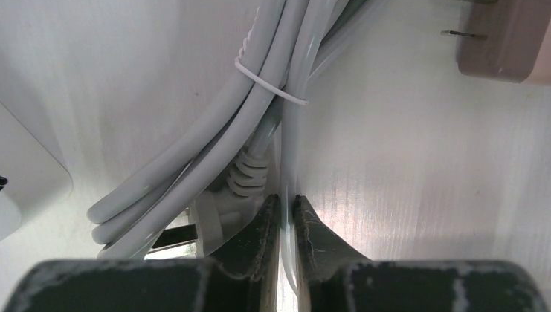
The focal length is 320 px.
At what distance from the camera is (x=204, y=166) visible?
114 mm

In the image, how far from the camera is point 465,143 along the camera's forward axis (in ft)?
0.478

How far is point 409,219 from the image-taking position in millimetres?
157

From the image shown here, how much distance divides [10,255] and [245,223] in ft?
0.375

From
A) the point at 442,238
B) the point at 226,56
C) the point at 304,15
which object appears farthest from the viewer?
the point at 442,238

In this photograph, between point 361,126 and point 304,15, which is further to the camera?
point 361,126

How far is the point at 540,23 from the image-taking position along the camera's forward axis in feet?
0.348

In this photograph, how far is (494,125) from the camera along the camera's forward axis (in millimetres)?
144

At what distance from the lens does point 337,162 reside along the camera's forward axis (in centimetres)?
14.7

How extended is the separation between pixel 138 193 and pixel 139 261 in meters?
0.090

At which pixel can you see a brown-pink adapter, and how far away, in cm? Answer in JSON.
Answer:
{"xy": [517, 33], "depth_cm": 10.9}

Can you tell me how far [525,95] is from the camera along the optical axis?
0.140 metres

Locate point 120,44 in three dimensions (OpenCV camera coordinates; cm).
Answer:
(-6.1, -4.4, 12.9)

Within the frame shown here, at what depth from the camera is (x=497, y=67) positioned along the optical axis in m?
0.114

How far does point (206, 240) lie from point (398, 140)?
0.096 m

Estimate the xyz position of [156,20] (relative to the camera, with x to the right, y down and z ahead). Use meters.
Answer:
(-0.046, -0.053, 0.127)

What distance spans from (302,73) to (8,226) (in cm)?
11.9

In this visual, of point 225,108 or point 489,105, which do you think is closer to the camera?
point 225,108
